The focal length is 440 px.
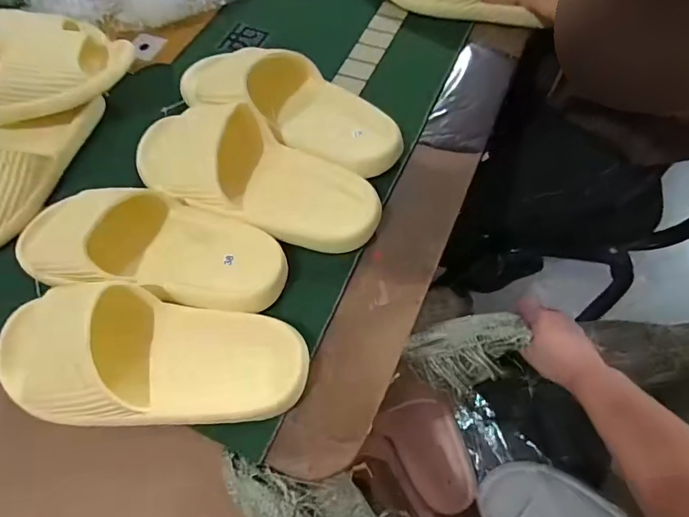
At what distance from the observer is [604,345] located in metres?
0.607

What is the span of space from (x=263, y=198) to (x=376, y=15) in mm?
332

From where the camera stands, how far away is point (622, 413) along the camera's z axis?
0.434m

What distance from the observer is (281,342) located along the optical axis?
0.346m

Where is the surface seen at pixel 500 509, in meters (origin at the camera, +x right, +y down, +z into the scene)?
(0.199, 0.321, 0.577)

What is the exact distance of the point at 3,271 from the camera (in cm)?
40.3

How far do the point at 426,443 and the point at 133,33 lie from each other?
683 mm

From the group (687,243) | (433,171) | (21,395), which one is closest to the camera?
(21,395)

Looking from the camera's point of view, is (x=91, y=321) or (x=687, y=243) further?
(x=687, y=243)

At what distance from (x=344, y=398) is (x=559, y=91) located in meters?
0.522

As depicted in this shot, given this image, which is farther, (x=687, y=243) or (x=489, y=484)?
(x=687, y=243)

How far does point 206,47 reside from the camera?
56.8cm

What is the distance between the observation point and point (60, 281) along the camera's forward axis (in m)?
0.373

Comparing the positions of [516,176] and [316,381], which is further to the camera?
[516,176]

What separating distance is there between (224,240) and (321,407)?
0.168m

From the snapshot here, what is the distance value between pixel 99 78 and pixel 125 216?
0.622 ft

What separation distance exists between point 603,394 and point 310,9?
1.894 feet

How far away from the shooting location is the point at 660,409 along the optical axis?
0.420m

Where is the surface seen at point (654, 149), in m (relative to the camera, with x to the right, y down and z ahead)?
(0.403, -0.142, 0.595)

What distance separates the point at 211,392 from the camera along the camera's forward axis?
0.338 metres

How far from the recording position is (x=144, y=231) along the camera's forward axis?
0.392 meters

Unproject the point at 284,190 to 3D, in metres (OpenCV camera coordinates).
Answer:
(-0.057, -0.065, 0.424)

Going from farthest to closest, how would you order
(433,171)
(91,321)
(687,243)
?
(687,243) → (433,171) → (91,321)
